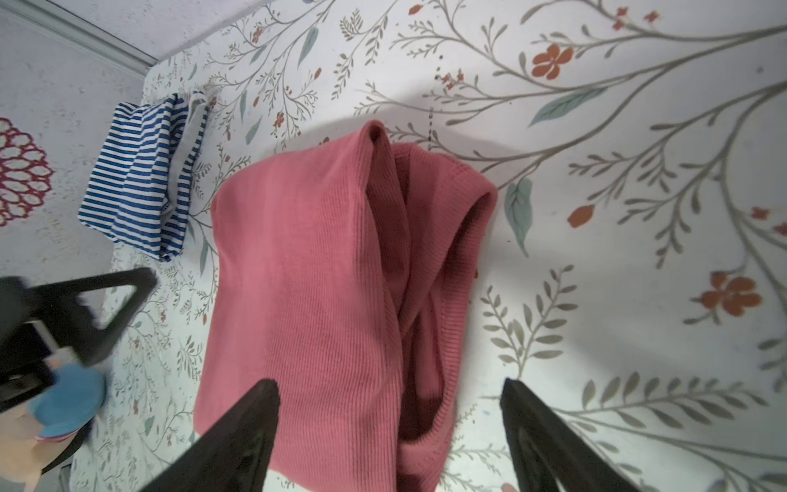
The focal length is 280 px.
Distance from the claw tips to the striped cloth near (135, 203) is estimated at 0.391 meters.
